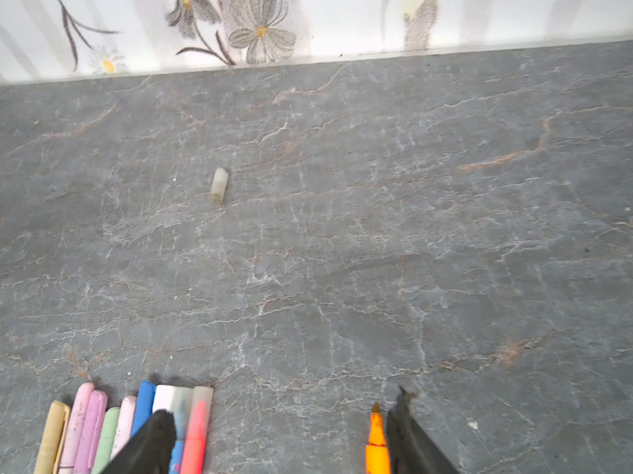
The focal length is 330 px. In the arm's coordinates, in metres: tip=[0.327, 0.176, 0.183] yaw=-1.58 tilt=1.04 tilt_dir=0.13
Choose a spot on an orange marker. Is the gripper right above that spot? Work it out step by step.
Orange marker: pixel (375, 451)
Where the gripper would land: (325, 453)
Error right in the picture ≈ 0.034 m
Error up in the picture ≈ 0.000 m
Picture right, in the arm's axes = (cos(yaw), sin(yaw)) = (cos(-1.58), sin(-1.58)) = (-0.009, -1.000)
Picture up, in the arm's axes = (-sin(yaw), cos(yaw)) = (1.000, -0.009)
Move = error right × picture right + error up × picture up = 0.034 × (-0.009, -1.000) + 0.000 × (1.000, -0.009) = (0.000, -0.034) m
Target = tip + move = (0.327, 0.176) + (0.000, -0.034) = (0.327, 0.142) m
Length of the move = √(0.000² + (-0.034)²) = 0.034 m
Lined up (within 0.02 m)? 0.034 ≥ 0.02, so no
